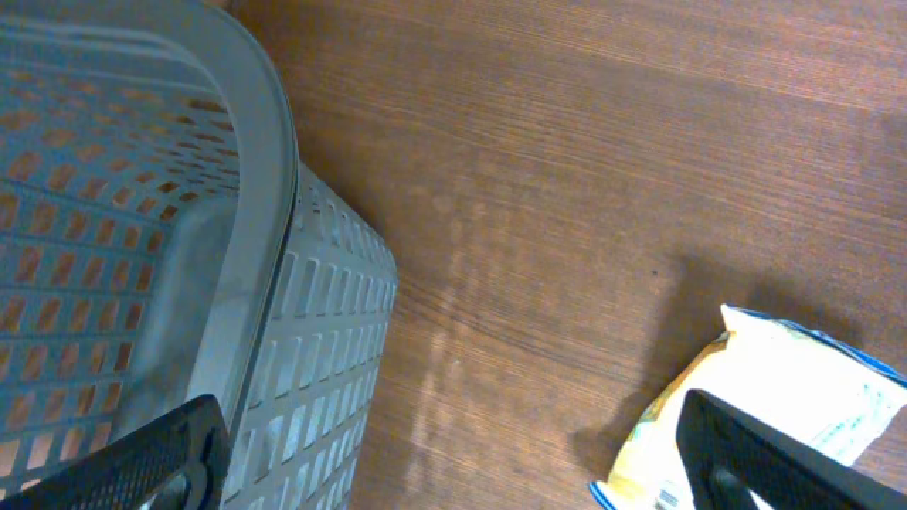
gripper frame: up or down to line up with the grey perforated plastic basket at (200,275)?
down
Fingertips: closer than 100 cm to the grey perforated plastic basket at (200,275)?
yes
